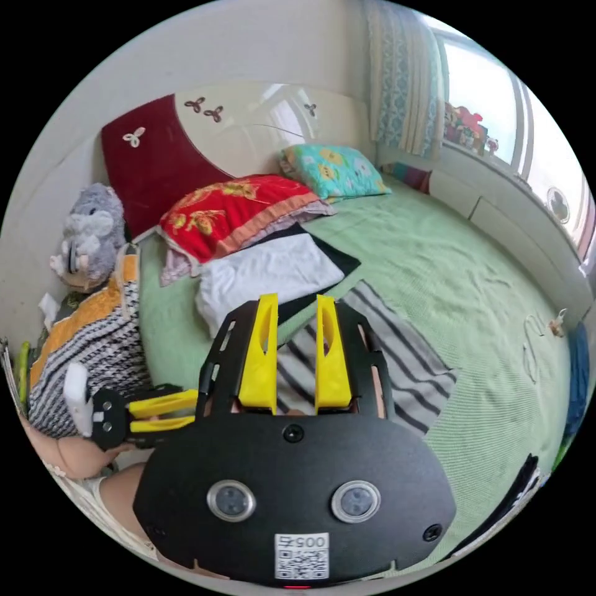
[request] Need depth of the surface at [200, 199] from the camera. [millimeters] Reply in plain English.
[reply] Looking through the camera, the surface at [200, 199] is about 405 mm away.
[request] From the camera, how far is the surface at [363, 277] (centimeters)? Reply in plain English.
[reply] The surface at [363, 277] sits 36.6 cm from the camera.
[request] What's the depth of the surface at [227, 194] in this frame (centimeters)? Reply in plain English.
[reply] The surface at [227, 194] sits 42.6 cm from the camera.
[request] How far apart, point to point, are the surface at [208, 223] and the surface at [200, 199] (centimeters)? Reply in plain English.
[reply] The straight-line distance between the surface at [208, 223] and the surface at [200, 199] is 10.0 cm.
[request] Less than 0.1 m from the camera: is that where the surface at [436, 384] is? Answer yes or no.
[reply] no
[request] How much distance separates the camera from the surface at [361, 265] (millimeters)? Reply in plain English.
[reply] From the lens, the surface at [361, 265] is about 393 mm away.
